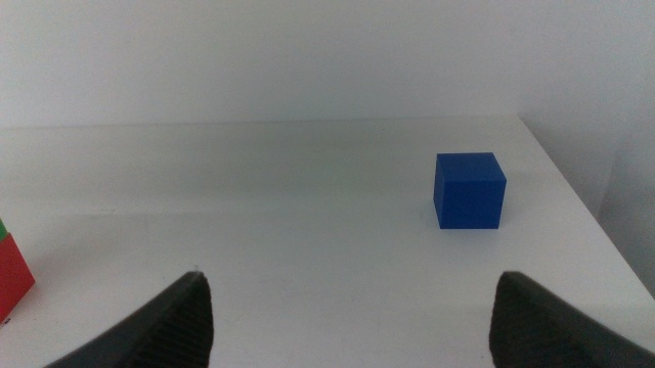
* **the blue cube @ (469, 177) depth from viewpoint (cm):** 39.0
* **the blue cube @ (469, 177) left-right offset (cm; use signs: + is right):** 11.1
